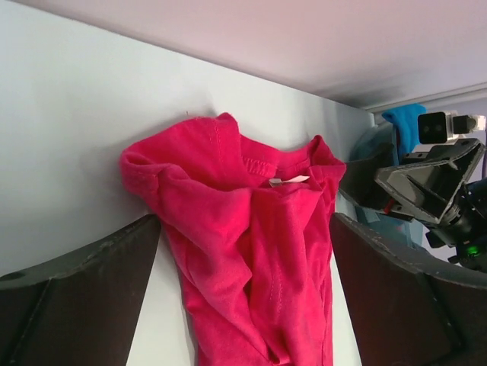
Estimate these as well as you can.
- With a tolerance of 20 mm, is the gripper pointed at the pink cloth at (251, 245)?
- No
